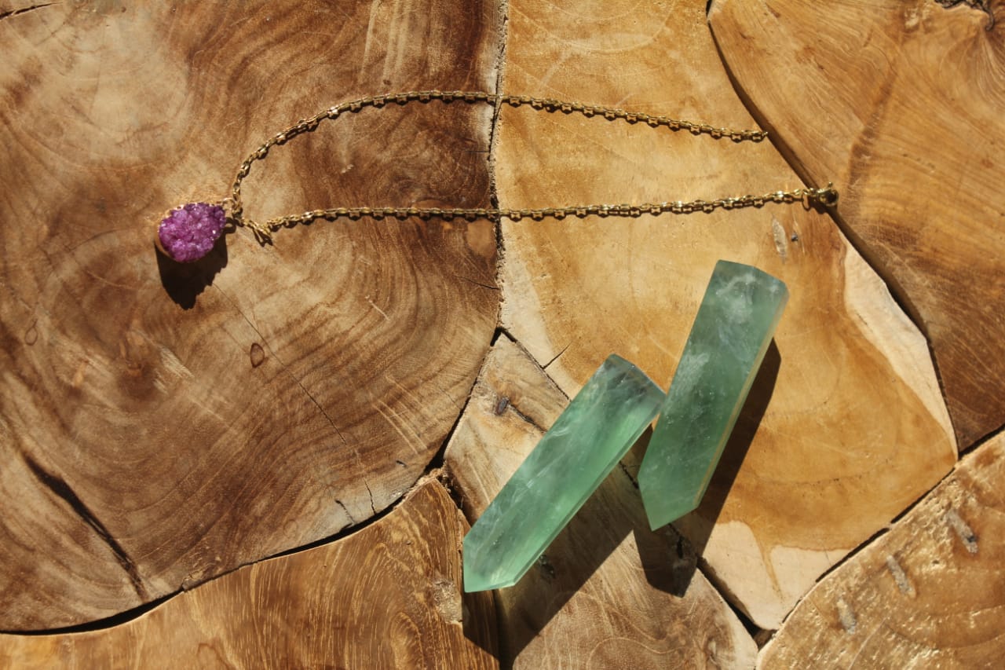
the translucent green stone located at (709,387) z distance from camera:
33.8 cm
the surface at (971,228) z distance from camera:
34.7 cm
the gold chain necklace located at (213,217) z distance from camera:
32.8 cm
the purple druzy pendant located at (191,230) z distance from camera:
32.5 cm
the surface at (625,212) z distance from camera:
34.7 cm
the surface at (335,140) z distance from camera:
34.0 cm
